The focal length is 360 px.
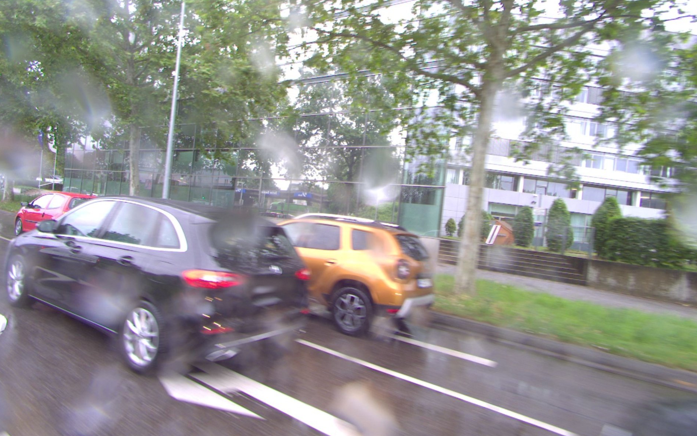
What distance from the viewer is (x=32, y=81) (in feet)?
53.7

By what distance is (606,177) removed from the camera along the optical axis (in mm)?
43851

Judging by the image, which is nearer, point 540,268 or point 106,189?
point 540,268

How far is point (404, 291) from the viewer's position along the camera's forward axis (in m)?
5.00

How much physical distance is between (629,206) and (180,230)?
151ft

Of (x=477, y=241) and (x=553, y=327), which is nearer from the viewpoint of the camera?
(x=553, y=327)

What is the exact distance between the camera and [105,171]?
35.9 metres

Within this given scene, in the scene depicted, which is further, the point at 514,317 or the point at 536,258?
the point at 536,258

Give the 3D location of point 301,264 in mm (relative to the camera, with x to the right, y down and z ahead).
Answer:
(-510, 485, 3978)

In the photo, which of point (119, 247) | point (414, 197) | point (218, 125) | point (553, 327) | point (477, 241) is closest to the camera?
point (119, 247)

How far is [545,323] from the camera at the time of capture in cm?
673

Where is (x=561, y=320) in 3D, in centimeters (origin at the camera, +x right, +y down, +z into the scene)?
(385, 179, 656)

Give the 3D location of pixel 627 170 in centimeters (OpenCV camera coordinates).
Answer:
(3375, -548, 4422)

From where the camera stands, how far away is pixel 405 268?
5113 millimetres

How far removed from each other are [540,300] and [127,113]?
56.2ft

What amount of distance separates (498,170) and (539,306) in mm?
37164

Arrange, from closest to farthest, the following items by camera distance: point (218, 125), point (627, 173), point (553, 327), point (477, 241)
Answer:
1. point (553, 327)
2. point (477, 241)
3. point (218, 125)
4. point (627, 173)

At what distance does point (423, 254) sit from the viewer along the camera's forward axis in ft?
19.5

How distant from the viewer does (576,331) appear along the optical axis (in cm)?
650

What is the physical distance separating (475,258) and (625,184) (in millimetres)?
46997

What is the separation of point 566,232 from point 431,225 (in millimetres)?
6016

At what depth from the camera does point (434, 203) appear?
18.3m

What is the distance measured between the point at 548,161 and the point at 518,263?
6.60 metres
